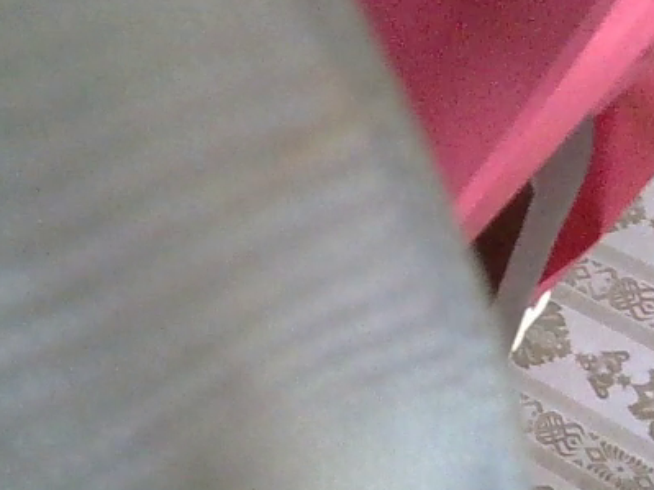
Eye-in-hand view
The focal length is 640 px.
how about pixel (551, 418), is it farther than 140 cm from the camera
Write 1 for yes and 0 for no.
0
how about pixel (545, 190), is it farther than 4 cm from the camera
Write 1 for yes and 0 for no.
1
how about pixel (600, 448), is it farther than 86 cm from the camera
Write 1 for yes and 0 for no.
0
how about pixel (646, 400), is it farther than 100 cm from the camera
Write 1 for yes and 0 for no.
0
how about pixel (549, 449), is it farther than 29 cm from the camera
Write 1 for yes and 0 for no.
1
